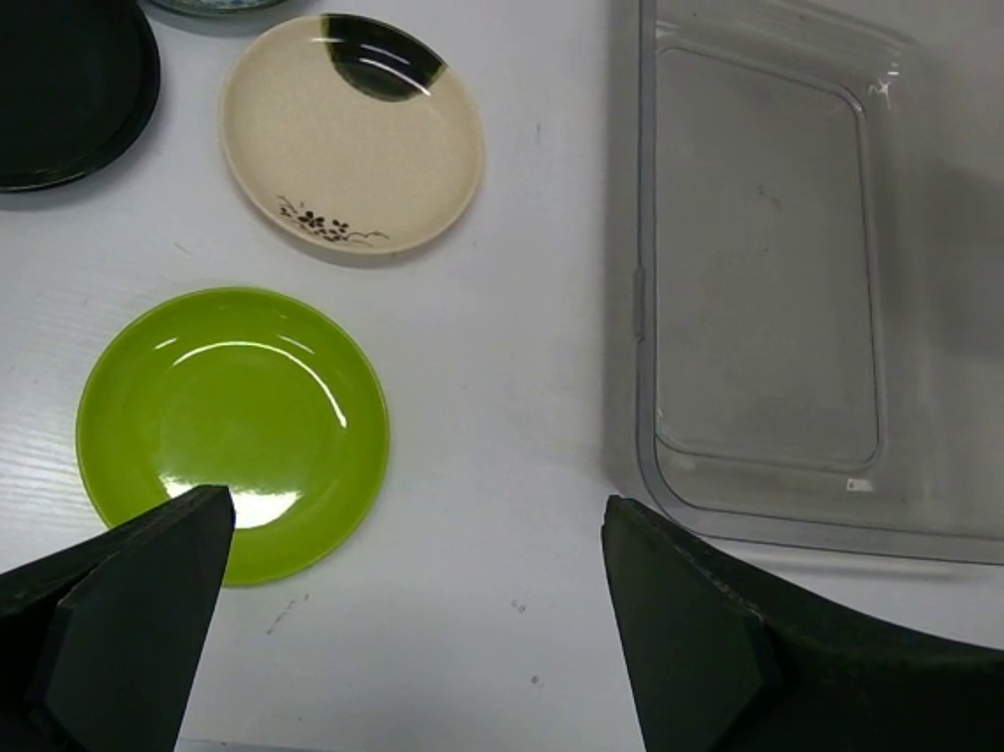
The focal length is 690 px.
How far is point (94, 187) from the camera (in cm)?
36.2
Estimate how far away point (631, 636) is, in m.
0.126
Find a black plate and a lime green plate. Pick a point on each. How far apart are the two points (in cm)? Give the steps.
Black plate: at (9, 80), depth: about 35.6 cm
Lime green plate: at (235, 428), depth: about 35.7 cm
Difference in the image plane: about 21.7 cm
Depth difference = 35.7 - 35.6 = 0.1 cm
Straight-line distance = sqrt(difference in the image plane^2 + depth difference^2) = sqrt(21.7^2 + 0.1^2) = 21.7 cm
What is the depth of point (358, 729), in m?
0.350
